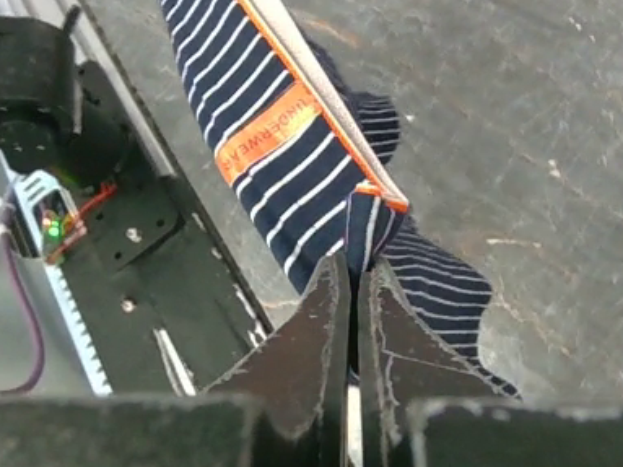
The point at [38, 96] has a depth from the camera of 448 mm.
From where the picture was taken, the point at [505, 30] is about 485 mm away.
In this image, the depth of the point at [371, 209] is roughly 144 mm.
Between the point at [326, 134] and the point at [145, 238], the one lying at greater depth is the point at [145, 238].
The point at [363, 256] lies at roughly 139 mm from the camera.
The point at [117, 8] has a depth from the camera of 643 mm.
